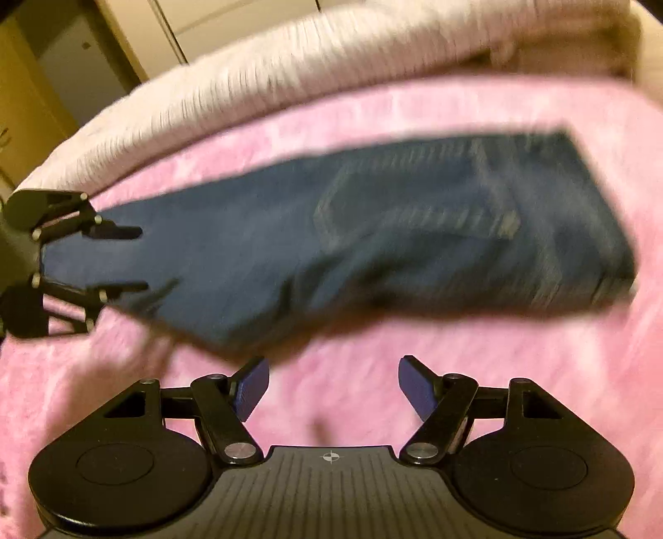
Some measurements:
> Checking: how far is the spot at pixel (x=413, y=43) from my camera right now? I need it in centimeters.
about 37.9 centimetres
> Would the white ribbed coverlet at pixel (x=289, y=83) be farther from the viewpoint than the jeans at pixel (x=373, y=231)? (Y/N)
Y
> From where the camera stands, is the spot at pixel (x=341, y=255) or the spot at pixel (x=347, y=494) closer?
the spot at pixel (x=347, y=494)
> The jeans at pixel (x=373, y=231) from the white ribbed coverlet at pixel (x=289, y=83), distance? I need it in centimeters.
about 38.8 centimetres
> Less than 8.3 centimetres between the lens and the spot at pixel (x=429, y=274)? (Y/N)
N
